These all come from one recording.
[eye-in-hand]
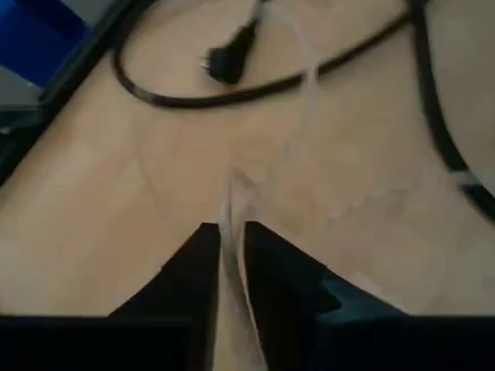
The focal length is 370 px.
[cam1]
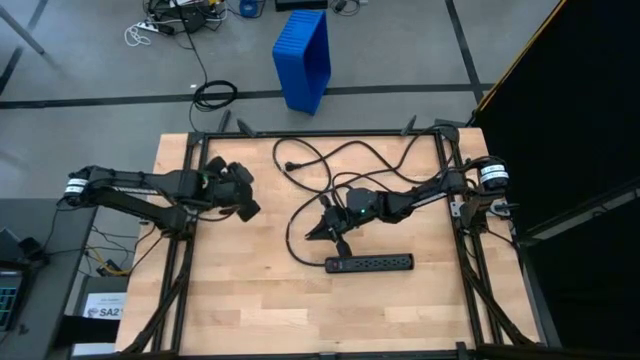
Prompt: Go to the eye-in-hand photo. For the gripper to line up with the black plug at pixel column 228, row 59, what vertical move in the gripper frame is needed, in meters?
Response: 0.040 up

